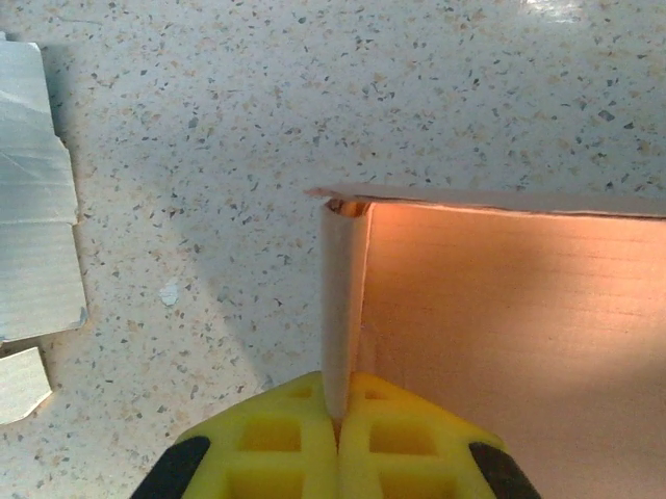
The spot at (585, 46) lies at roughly 143 millimetres from the camera.
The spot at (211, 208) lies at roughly 157 millimetres from the camera.
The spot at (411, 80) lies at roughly 153 millimetres from the camera.
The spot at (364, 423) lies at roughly 68 millimetres from the camera.
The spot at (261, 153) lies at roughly 158 millimetres from the camera.
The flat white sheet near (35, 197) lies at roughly 161 millimetres from the camera.
